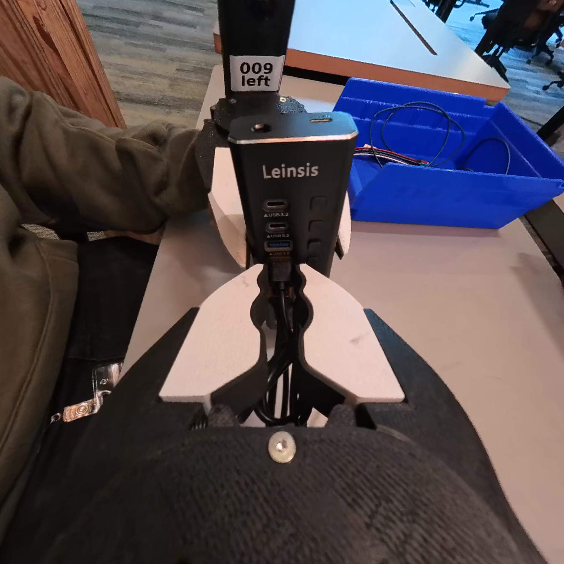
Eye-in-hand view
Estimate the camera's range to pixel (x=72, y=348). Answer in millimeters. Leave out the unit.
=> 243
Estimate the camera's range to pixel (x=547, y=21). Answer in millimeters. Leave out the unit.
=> 2262
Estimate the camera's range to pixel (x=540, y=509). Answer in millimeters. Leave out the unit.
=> 212
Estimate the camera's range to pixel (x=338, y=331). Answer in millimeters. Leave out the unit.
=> 84
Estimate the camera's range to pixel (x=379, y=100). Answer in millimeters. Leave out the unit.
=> 394
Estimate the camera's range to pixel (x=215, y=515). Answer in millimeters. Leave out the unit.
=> 41
